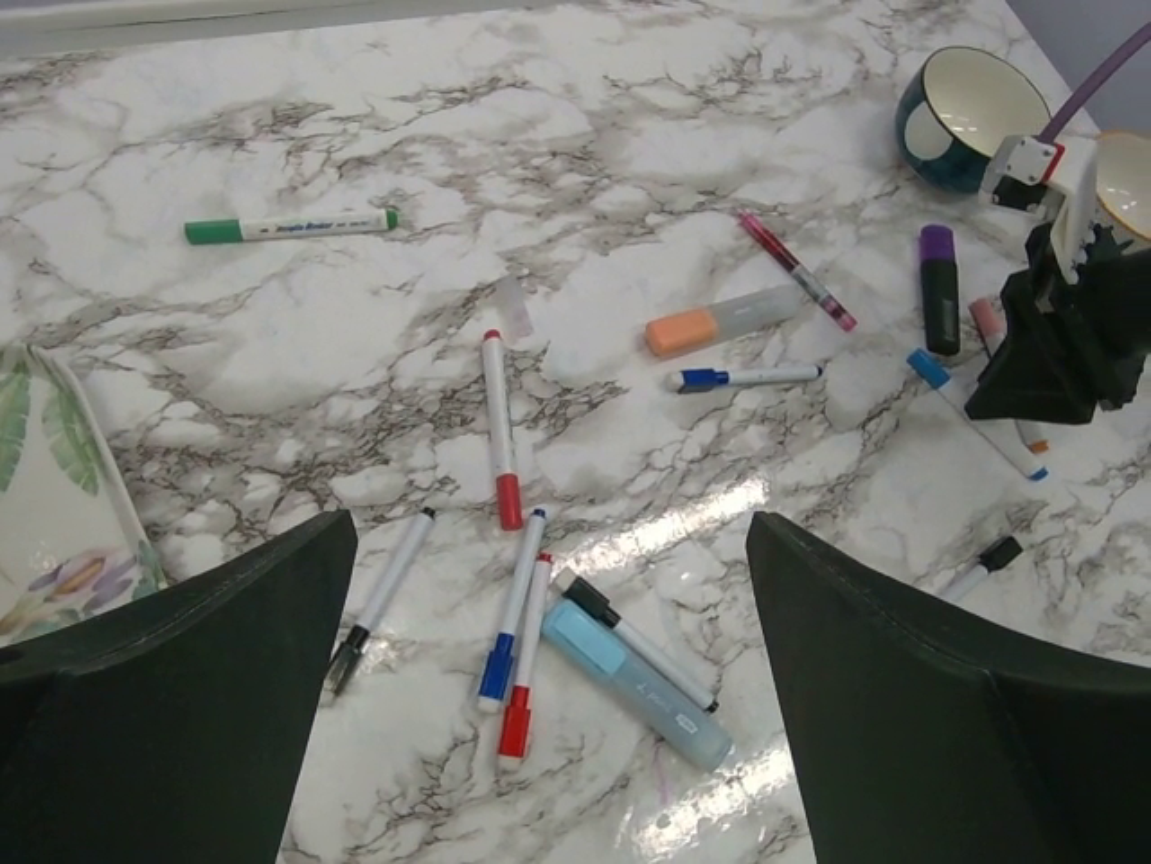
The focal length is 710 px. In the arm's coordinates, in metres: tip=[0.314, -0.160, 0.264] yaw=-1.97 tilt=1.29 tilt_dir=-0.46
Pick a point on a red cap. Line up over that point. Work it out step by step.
Red cap: pixel (509, 504)
Spot straight below the gripper: (471, 659)
Offset right in the picture ≈ 0.016 m
Offset up in the picture ≈ 0.083 m
Picture right, in the arm's axes = (cos(yaw), sin(yaw)) = (cos(-1.97), sin(-1.97)) = (-0.389, -0.921)
Picture up, in the arm's axes = (-sin(yaw), cos(yaw)) = (0.921, -0.389)
Move = offset right × picture right + offset up × picture up = 0.016 × (-0.389, -0.921) + 0.083 × (0.921, -0.389) = (0.070, -0.047) m
New position = tip + move = (0.314, -0.160) + (0.070, -0.047) = (0.384, -0.207) m
Distance to move = √(0.070² + (-0.047)²) = 0.084 m
Lined up to begin with (within 0.02 m)? 0.084 ≥ 0.02, so no
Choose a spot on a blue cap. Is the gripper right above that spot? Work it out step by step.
Blue cap: pixel (497, 670)
Spot straight below the gripper: (471, 659)
Offset right in the picture ≈ 0.013 m
Offset up in the picture ≈ -0.007 m
Picture right, in the arm's axes = (cos(yaw), sin(yaw)) = (cos(-1.97), sin(-1.97)) = (-0.389, -0.921)
Picture up, in the arm's axes = (-sin(yaw), cos(yaw)) = (0.921, -0.389)
Move = offset right × picture right + offset up × picture up = 0.013 × (-0.389, -0.921) + (-0.007) × (0.921, -0.389) = (-0.012, -0.009) m
New position = tip + move = (0.314, -0.160) + (-0.012, -0.009) = (0.302, -0.169) m
Distance to move = √((-0.012)² + (-0.009)²) = 0.015 m
Lined up (within 0.02 m)? 0.015 < 0.02, so yes
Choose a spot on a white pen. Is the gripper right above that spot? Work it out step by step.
White pen: pixel (349, 652)
Spot straight below the gripper: (471, 659)
Offset right in the picture ≈ -0.061 m
Offset up in the picture ≈ 0.001 m
Picture right, in the arm's axes = (cos(yaw), sin(yaw)) = (cos(-1.97), sin(-1.97)) = (-0.389, -0.921)
Picture up, in the arm's axes = (-sin(yaw), cos(yaw)) = (0.921, -0.389)
Move = offset right × picture right + offset up × picture up = -0.061 × (-0.389, -0.921) + 0.001 × (0.921, -0.389) = (0.025, 0.056) m
New position = tip + move = (0.314, -0.160) + (0.025, 0.056) = (0.339, -0.104) m
Distance to move = √(0.025² + 0.056²) = 0.061 m
Lined up (within 0.02 m)? 0.061 ≥ 0.02, so no
